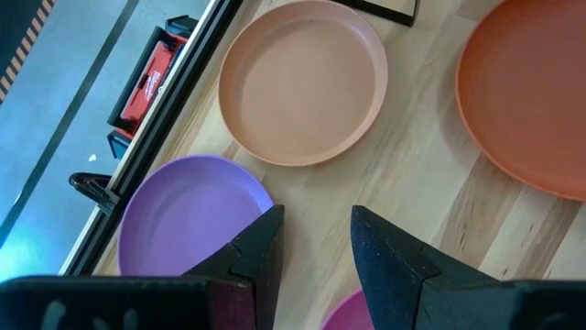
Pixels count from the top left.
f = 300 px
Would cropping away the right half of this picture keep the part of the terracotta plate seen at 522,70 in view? no
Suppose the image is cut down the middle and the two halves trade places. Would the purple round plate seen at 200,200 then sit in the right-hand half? yes
